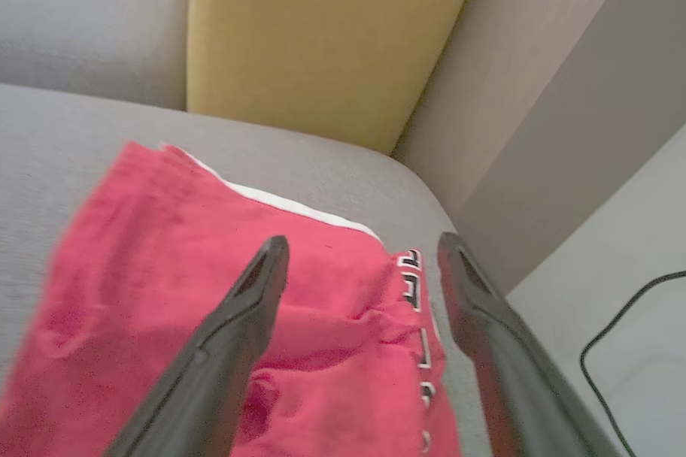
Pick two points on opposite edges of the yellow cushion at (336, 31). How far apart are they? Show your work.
Actual span ≈ 31.1 cm
Edge pixels: (188, 27), (448, 34)
Span in pixels = √((448 - 188)² + (34 - 27)²) = 260 px
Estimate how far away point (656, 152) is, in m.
0.491
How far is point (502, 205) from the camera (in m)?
0.487
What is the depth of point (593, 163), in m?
0.467
